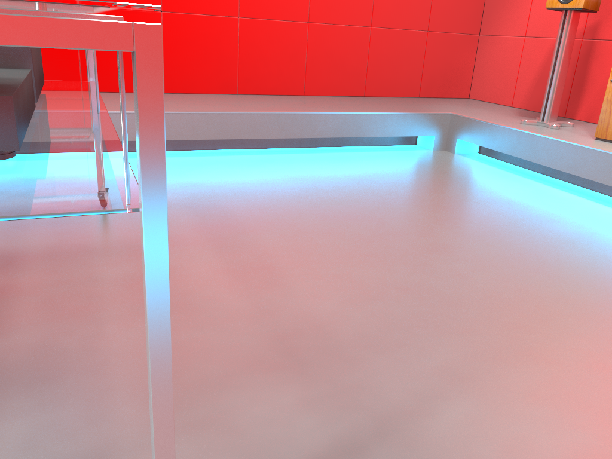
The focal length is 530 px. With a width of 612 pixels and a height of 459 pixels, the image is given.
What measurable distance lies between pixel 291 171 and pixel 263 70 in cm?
126

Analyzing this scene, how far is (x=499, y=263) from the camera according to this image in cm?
176

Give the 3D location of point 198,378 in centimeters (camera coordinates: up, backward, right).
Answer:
(-31, -108, -22)

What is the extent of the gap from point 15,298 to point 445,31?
3760 millimetres

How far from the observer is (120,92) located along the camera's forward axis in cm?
56

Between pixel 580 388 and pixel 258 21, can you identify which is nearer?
pixel 580 388

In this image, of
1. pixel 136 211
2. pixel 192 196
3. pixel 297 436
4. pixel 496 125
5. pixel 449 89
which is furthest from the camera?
pixel 449 89

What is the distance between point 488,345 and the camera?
127 centimetres

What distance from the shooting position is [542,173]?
10.0ft

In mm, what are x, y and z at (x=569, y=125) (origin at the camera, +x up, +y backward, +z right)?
(619, -3166, 1576)

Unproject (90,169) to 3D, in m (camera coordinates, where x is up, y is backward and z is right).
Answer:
(0.08, -0.74, -0.30)

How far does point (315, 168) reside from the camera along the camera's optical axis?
9.33ft

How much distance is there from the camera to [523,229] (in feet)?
6.92

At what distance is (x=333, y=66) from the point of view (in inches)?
153

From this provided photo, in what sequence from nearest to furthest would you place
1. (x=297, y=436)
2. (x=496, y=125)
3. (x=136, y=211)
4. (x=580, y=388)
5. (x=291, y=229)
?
(x=136, y=211), (x=297, y=436), (x=580, y=388), (x=291, y=229), (x=496, y=125)

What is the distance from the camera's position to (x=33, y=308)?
1.31 meters

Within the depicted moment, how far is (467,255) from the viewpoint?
1810 mm

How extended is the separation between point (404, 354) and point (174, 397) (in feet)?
1.70

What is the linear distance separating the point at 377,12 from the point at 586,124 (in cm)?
164

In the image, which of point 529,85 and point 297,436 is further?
point 529,85

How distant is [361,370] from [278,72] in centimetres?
297

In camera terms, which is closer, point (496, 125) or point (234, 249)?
point (234, 249)

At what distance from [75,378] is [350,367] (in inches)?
22.3
